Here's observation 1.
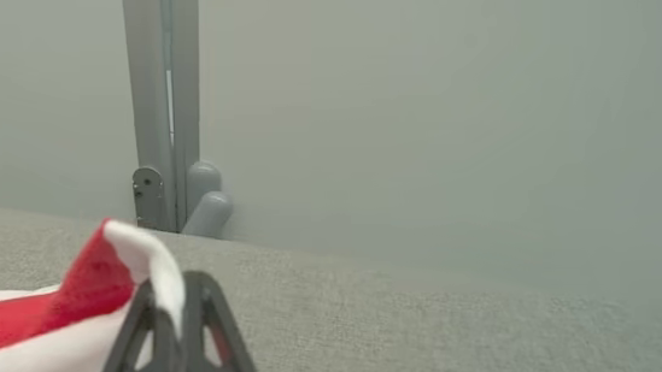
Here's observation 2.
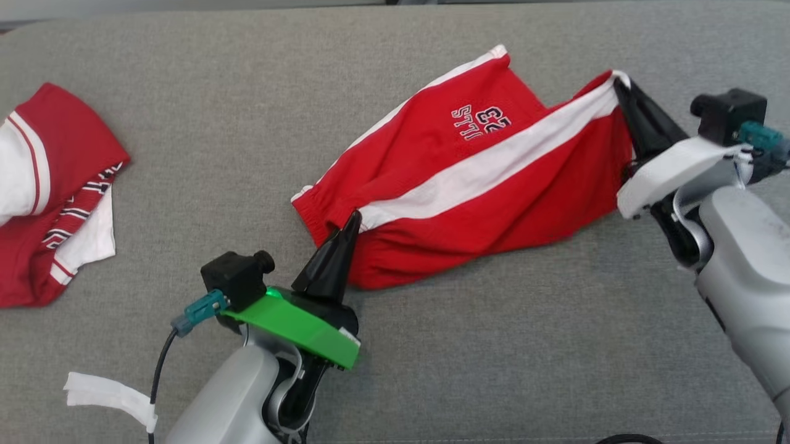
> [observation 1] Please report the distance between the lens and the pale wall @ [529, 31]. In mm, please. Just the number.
583
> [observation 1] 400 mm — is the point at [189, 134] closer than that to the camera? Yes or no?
no
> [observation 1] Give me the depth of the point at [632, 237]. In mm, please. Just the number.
674
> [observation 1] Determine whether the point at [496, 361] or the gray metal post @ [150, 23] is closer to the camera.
point at [496, 361]
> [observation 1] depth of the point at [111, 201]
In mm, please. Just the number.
687
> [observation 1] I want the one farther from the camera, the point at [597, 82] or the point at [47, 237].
point at [597, 82]
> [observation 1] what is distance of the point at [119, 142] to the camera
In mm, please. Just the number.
651
